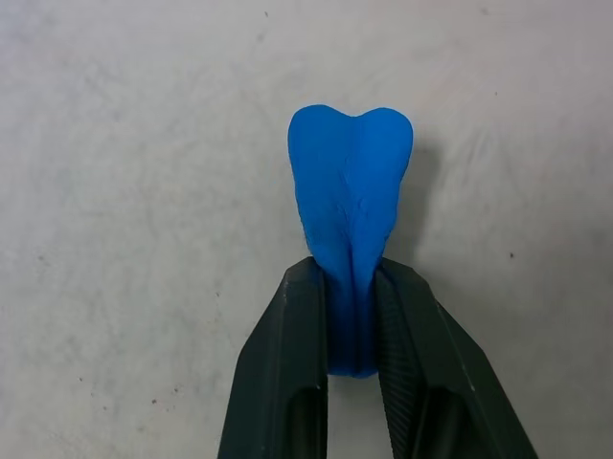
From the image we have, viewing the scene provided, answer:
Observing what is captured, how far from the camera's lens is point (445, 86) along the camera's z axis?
129 millimetres

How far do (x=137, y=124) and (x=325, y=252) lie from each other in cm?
9.1

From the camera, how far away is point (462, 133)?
121 millimetres

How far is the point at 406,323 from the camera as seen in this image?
6.8cm

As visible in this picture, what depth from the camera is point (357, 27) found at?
5.56 inches

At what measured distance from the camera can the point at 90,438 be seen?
0.106 m

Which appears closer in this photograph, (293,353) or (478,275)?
(293,353)

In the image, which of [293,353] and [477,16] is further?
[477,16]

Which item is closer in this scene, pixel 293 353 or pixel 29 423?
pixel 293 353

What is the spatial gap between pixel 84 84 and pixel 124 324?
0.094 m

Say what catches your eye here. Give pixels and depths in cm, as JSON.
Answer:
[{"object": "eraser", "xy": [351, 191], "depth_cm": 9.4}]

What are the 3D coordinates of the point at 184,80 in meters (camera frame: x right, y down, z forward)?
(-0.043, -0.055, 0.139)

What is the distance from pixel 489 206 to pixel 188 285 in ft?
0.309

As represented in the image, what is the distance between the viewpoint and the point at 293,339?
64mm

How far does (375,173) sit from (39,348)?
0.112 m

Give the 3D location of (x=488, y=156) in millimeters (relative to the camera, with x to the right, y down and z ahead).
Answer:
(59, -23, 118)

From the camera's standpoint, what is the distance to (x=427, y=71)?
0.133 m

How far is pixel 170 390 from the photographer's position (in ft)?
0.350
